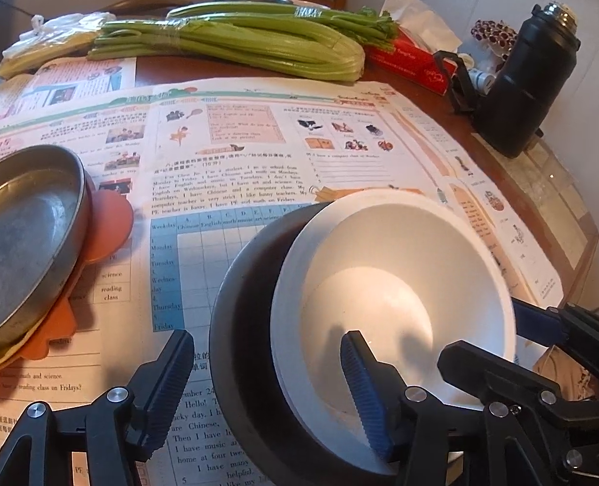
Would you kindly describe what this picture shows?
The picture shows a table spread with printed educational sheets, on which sit a white bowl tilted on a dark round dish, a metal pan, green stalks of celery and a black bottle, with black gripper parts in the foreground.

How far apart are pixel column 218, row 53 and the white bowl near column 396, row 276 in real space, point to point? No need to be exact.
34 centimeters

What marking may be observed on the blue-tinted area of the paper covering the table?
It is marked with a printed grid in the form of a timetable listing weekdays.

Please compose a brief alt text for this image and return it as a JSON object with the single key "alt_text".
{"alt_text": "Black gripper fingers near a white bowl resting on a dark round dish, on a table covered with printed paper, with celery in the background."}

